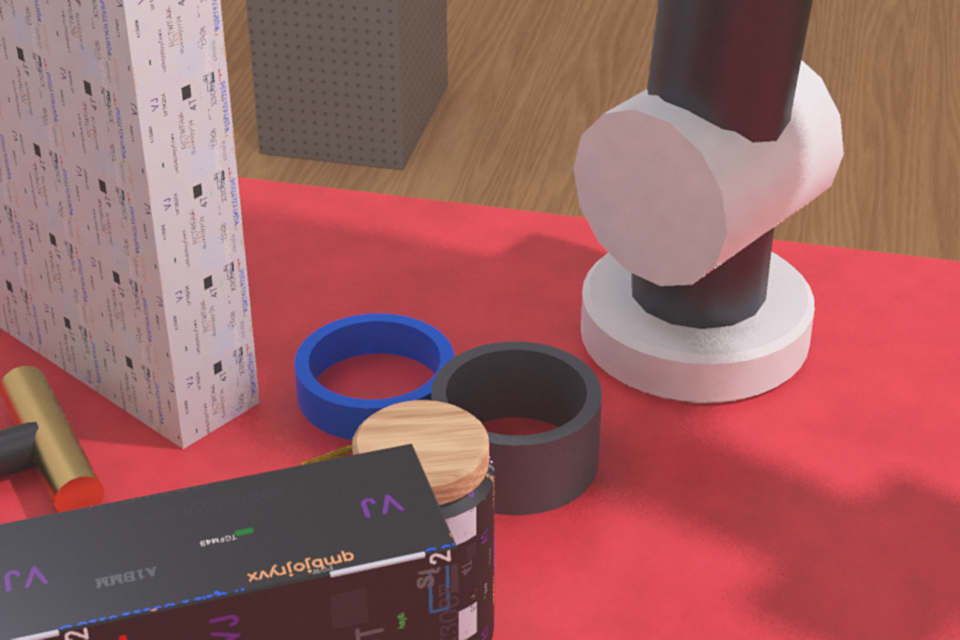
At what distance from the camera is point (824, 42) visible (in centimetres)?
344.8

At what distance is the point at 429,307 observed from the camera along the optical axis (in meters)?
1.06

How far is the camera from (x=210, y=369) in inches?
37.00

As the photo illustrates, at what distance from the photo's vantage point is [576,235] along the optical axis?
1.13 metres

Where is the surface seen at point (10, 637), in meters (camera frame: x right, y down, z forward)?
(-0.153, 0.103, 0.552)

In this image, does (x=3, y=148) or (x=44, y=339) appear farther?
(x=44, y=339)

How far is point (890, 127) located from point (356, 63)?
3.295 ft

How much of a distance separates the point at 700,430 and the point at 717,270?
0.09 metres

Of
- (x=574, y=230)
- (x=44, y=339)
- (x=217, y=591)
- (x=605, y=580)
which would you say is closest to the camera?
(x=217, y=591)

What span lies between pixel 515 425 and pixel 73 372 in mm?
264

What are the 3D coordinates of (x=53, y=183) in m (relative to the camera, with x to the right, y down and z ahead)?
(-0.230, -0.074, 0.918)

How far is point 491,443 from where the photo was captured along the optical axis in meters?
0.88

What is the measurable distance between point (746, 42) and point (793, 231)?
2.02m

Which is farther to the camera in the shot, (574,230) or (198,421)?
(574,230)

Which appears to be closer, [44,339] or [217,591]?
[217,591]

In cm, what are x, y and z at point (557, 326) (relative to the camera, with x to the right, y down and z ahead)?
(4.8, 0.4, 104.6)

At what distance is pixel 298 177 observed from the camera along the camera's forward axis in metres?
3.01

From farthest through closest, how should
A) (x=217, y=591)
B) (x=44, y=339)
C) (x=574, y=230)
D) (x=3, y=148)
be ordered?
(x=574, y=230) → (x=44, y=339) → (x=3, y=148) → (x=217, y=591)

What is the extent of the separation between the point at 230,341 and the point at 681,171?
265 millimetres

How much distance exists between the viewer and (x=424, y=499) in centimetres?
60.7

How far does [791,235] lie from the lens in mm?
2850

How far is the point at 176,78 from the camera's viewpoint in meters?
0.84

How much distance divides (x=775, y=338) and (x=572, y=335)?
12.9cm
